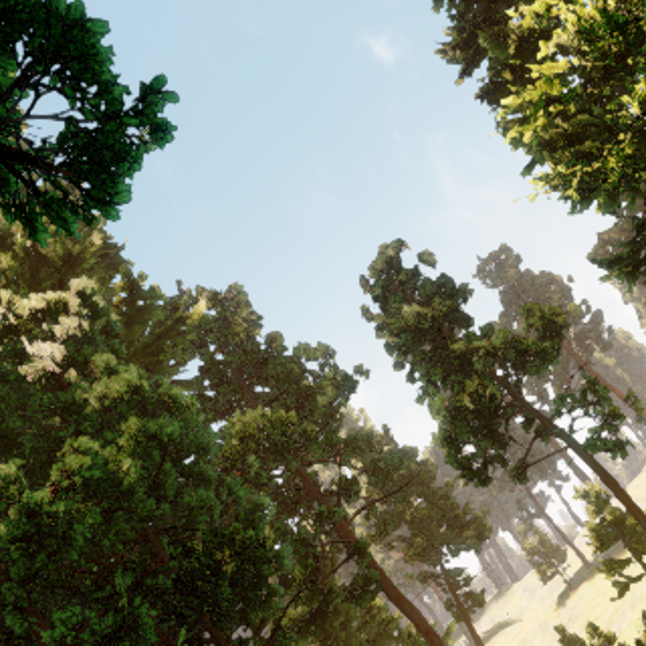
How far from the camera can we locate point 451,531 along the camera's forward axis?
44.0 metres

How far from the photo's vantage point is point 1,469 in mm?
20080

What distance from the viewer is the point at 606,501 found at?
112ft

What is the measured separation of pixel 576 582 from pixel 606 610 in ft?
69.6

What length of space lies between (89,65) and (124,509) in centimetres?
1592

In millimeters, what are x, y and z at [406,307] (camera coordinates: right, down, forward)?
(4017, -531, 29627)

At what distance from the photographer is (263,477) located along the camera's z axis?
3332cm

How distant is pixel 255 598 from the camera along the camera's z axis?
74.5 feet

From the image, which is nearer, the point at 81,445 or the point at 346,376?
the point at 81,445

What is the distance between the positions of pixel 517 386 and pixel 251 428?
1311 centimetres

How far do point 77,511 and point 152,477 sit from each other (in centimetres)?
281

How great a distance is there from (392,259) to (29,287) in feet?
71.9

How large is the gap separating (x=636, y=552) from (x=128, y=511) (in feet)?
90.2

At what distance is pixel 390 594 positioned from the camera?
3145 centimetres

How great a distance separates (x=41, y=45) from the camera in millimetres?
9893

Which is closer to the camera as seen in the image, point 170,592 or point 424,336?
point 170,592

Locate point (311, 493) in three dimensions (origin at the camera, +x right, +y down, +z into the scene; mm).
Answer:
(-437, 9748, 35909)

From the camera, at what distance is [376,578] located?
29813mm

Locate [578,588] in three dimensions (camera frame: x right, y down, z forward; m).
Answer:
(25.87, 26.98, 59.31)

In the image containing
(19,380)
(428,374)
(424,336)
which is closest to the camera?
(19,380)

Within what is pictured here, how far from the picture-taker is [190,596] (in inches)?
833

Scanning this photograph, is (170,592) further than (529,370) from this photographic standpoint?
No

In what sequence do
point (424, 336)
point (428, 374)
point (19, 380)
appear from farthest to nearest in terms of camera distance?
point (424, 336) > point (428, 374) > point (19, 380)
